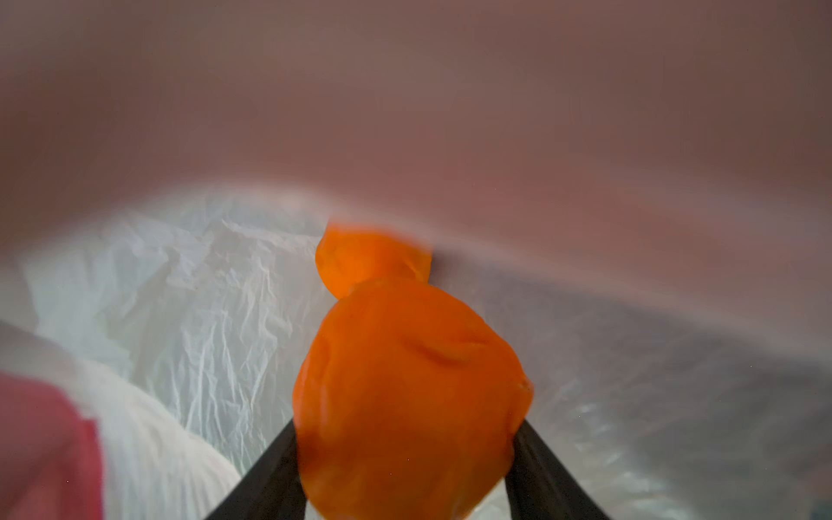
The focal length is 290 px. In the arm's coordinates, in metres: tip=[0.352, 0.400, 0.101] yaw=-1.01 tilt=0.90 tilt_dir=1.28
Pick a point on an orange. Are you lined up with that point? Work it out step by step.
Orange: at (356, 255)
Spot straight below the gripper: (409, 424)
Offset right in the picture ≈ -0.058 m
Offset up in the picture ≈ 0.062 m
Picture right, in the arm's axes = (cos(yaw), sin(yaw)) = (cos(-1.01), sin(-1.01)) = (0.532, -0.847)
Picture up, in the arm's axes = (-sin(yaw), cos(yaw)) = (0.847, 0.532)
Move = offset right × picture right + offset up × picture up = -0.058 × (0.532, -0.847) + 0.062 × (0.847, 0.532) = (0.022, 0.082) m
New position = tip + move = (0.352, 0.400) + (0.022, 0.082) = (0.374, 0.482) m
Distance to move = √(0.022² + 0.082²) = 0.085 m
Lined up (within 0.02 m)? 0.085 ≥ 0.02, so no
